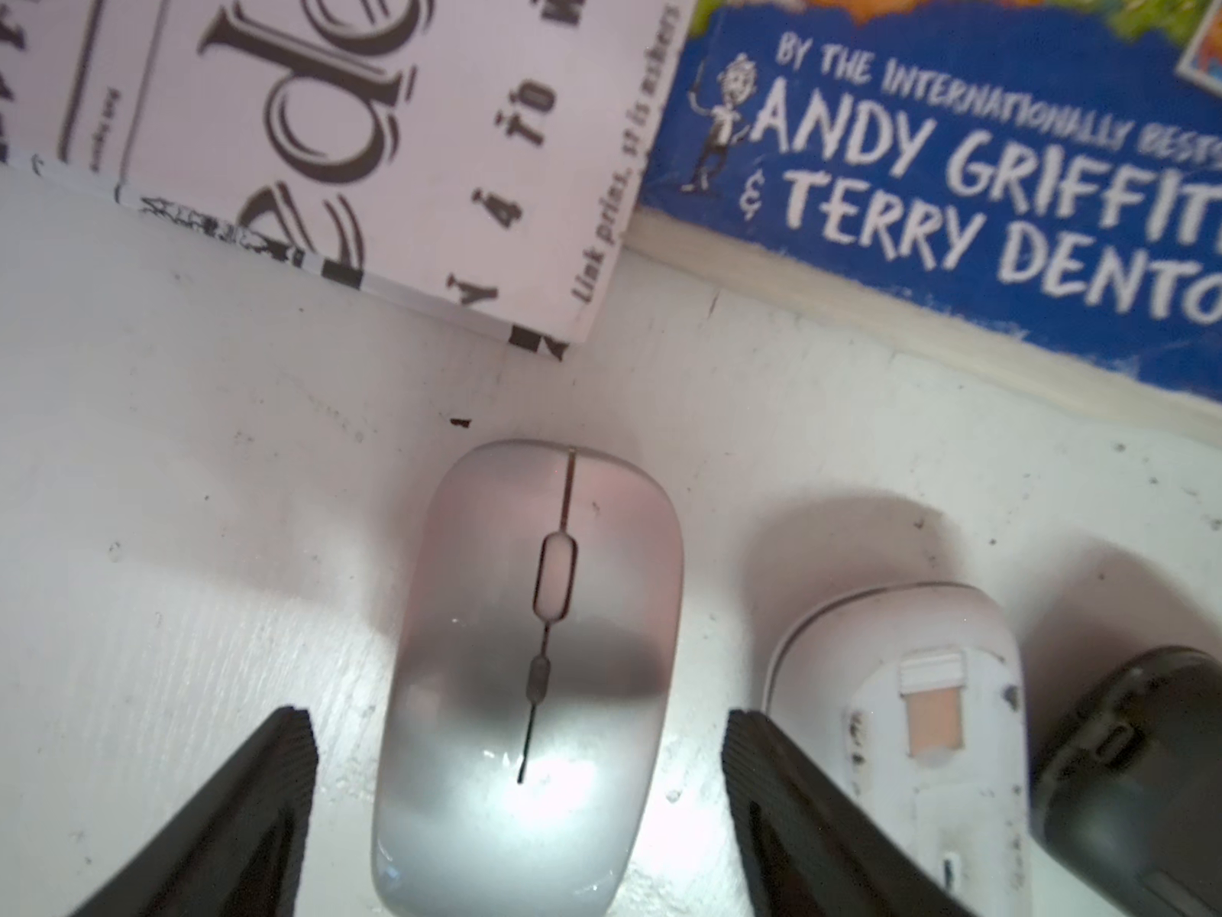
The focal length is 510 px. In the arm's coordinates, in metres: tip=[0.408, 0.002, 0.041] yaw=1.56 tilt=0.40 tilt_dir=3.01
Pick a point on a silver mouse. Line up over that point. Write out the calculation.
Silver mouse: at (525, 711)
Spot straight below the gripper: (533, 710)
Gap right in the image ≈ -0.001 m
Gap up in the image ≈ -0.001 m
Image right, in the arm's axes = (cos(yaw), sin(yaw)) = (cos(1.56), sin(1.56)) = (0.011, 1.000)
Image up, in the arm's axes = (-sin(yaw), cos(yaw)) = (-1.000, 0.011)
Move = gap right * image right + gap up * image up = -0.001 * (0.011, 1.000) + (-0.001) * (-1.000, 0.011) = (0.001, -0.001) m
Target = tip + move = (0.408, 0.002) + (0.001, -0.001) = (0.409, 0.001) m
Length of the move = sqrt(0.001^2 + (-0.001)^2) = 0.001 m
Already lined up (within 0.02 m)? 0.001 < 0.02, so yes
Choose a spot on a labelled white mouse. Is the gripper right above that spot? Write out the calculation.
Labelled white mouse: at (897, 670)
Spot straight below the gripper: (533, 710)
Gap right in the image ≈ 0.076 m
Gap up in the image ≈ 0.006 m
Image right, in the arm's axes = (cos(yaw), sin(yaw)) = (cos(1.56), sin(1.56)) = (0.011, 1.000)
Image up, in the arm's axes = (-sin(yaw), cos(yaw)) = (-1.000, 0.011)
Move = gap right * image right + gap up * image up = 0.076 * (0.011, 1.000) + 0.006 * (-1.000, 0.011) = (-0.005, 0.076) m
Target = tip + move = (0.408, 0.002) + (-0.005, 0.076) = (0.403, 0.078) m
Length of the move = sqrt((-0.005)^2 + 0.076^2) = 0.076 m
Lined up (within 0.02 m)? 0.076 >= 0.02, so no
